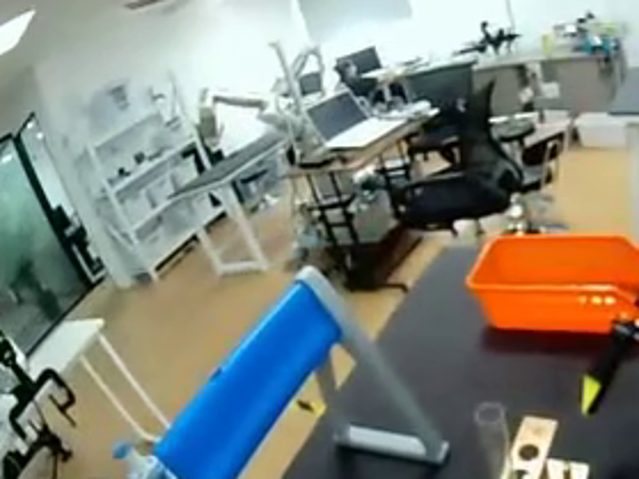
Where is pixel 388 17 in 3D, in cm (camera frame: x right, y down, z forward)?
(58.9, -268.5, 541.1)

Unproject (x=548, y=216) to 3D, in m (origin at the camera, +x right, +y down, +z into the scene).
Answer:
(1.297, -0.172, 2.609)

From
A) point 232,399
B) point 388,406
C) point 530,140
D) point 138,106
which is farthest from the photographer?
point 138,106

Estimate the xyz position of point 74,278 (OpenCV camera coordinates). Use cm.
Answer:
(-299.5, 23.5, 536.3)

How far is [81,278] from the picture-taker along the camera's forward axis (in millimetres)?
5436

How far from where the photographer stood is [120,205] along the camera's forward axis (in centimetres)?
432.7

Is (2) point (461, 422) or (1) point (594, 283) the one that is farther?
(1) point (594, 283)

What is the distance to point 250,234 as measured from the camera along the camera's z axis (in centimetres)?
334.9

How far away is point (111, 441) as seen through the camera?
243.8 cm

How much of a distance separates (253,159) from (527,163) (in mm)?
1876

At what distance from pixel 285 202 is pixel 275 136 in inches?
42.06

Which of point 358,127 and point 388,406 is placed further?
point 358,127

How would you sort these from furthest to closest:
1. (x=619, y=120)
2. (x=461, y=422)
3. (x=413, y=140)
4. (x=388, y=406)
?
(x=413, y=140), (x=619, y=120), (x=388, y=406), (x=461, y=422)

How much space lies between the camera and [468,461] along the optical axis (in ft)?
1.663

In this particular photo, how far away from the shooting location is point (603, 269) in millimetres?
673

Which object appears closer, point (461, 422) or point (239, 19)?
point (461, 422)

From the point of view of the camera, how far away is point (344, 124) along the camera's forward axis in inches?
100.51

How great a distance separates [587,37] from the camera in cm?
331.1

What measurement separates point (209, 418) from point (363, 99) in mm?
5019

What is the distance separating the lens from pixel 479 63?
398.2 cm

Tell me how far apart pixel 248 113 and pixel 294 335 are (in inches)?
207.72

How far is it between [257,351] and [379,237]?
2460 millimetres

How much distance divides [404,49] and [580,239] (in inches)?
209.97
